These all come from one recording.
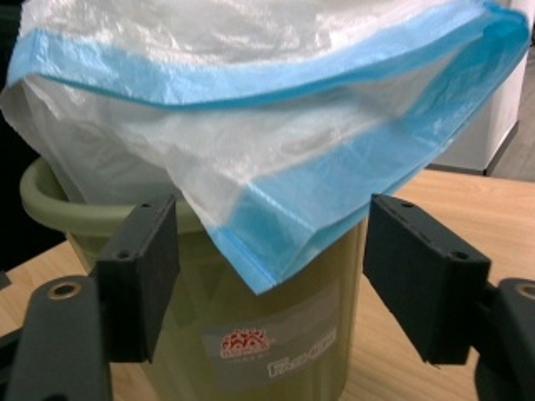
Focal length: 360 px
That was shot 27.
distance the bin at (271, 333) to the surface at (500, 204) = 40.4 cm
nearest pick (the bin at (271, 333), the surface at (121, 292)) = the surface at (121, 292)
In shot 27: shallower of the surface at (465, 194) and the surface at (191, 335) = the surface at (191, 335)
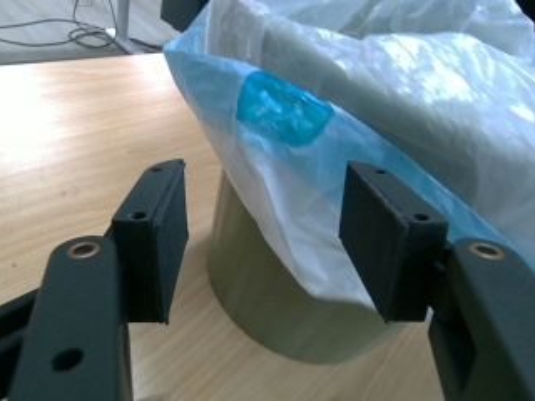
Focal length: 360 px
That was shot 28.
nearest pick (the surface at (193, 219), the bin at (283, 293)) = the bin at (283, 293)
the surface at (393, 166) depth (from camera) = 13.2 cm
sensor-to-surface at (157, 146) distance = 39.1 cm
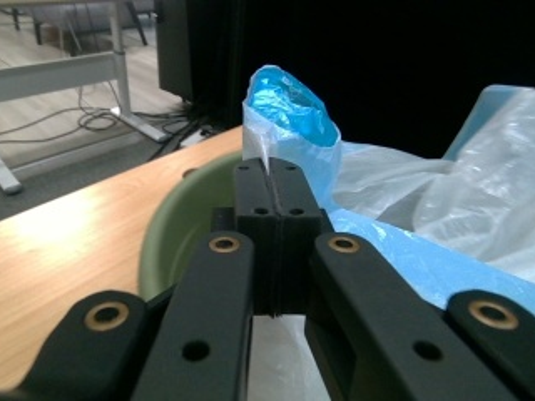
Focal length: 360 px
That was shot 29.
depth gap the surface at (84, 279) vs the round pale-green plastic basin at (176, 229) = 19.6 cm
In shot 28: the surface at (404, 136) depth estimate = 13.1 cm
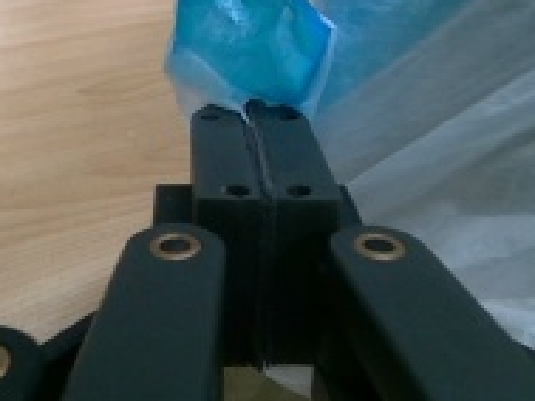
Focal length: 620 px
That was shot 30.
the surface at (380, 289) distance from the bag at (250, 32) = 7.2 cm
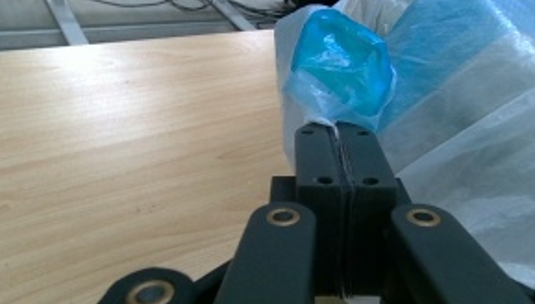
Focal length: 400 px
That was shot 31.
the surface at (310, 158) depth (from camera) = 9.7 cm
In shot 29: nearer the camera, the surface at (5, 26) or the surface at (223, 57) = the surface at (223, 57)
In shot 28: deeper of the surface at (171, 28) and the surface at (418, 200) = the surface at (171, 28)
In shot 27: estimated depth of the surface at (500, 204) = 47.1 cm
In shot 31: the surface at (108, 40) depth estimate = 166.7 cm
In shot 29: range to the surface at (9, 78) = 151.9 cm
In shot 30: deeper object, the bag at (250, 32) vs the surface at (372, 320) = the bag at (250, 32)
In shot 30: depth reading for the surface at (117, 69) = 34.6 cm
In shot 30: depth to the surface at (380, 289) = 6.9 cm
